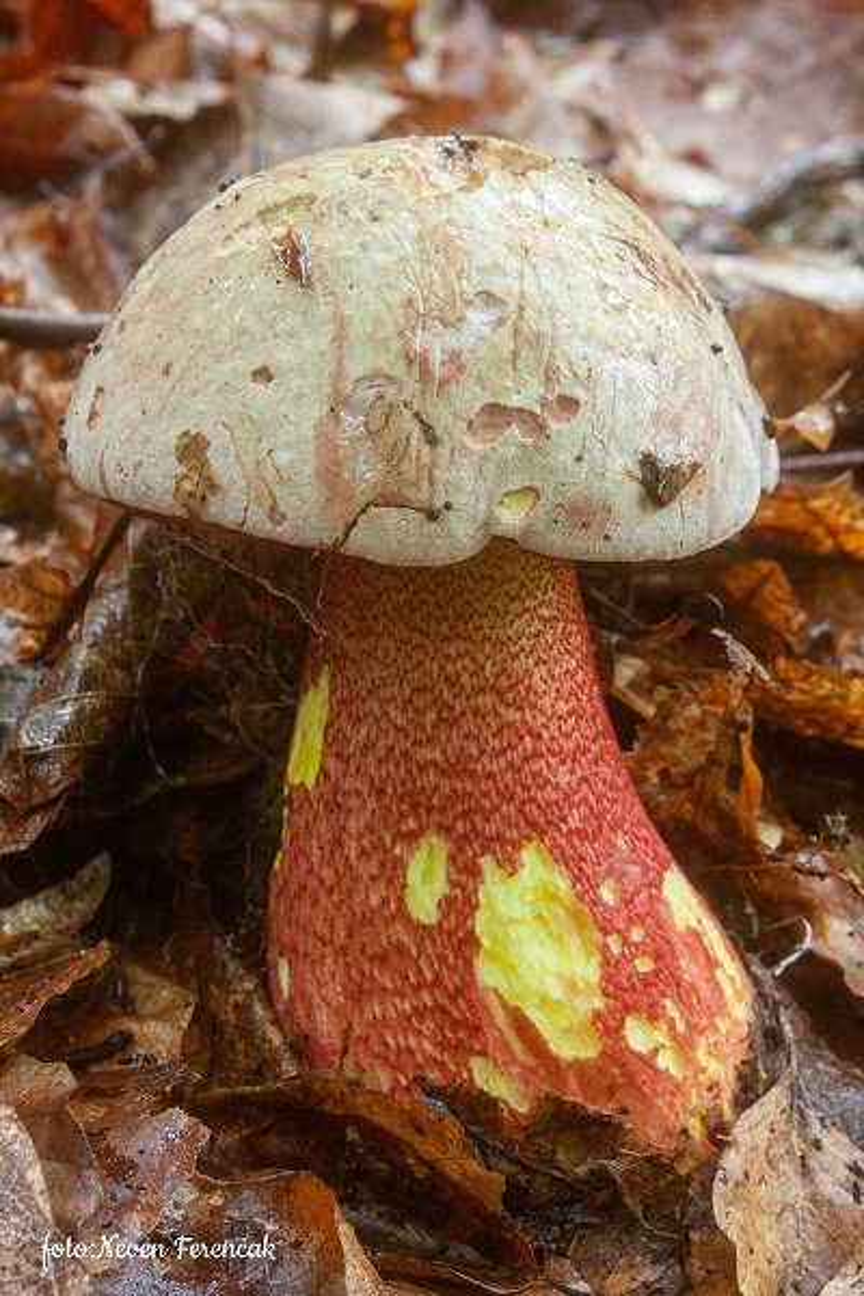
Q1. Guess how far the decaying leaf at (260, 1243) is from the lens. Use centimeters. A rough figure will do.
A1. From the lens, the decaying leaf at (260, 1243) is about 27cm away.

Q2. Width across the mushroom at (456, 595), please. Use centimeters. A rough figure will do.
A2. The mushroom at (456, 595) has a width of 10cm.

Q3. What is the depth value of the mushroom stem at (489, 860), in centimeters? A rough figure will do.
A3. The distance from the camera to the mushroom stem at (489, 860) is 30cm.

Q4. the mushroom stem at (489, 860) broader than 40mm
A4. yes

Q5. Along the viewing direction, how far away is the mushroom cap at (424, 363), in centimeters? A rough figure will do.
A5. The mushroom cap at (424, 363) lies at roughly 26cm from the camera.

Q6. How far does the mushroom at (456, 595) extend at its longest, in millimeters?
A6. At its longest, the mushroom at (456, 595) measures roughly 147mm.

